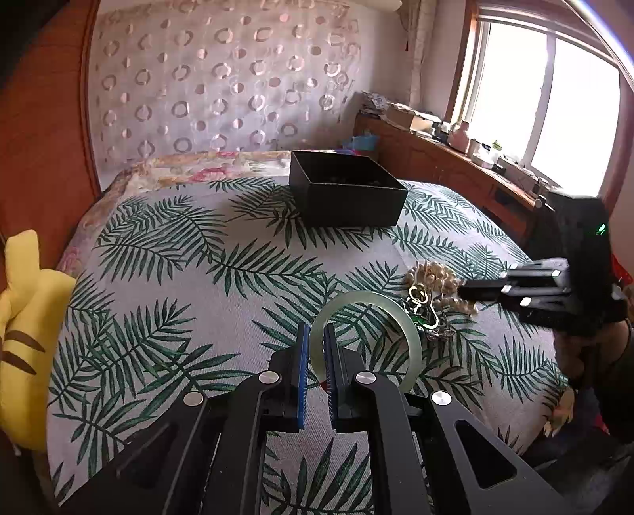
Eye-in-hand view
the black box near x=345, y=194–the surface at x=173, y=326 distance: 8.5 inches.
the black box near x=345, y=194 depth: 10.3 inches.
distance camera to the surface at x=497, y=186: 40.3 inches.
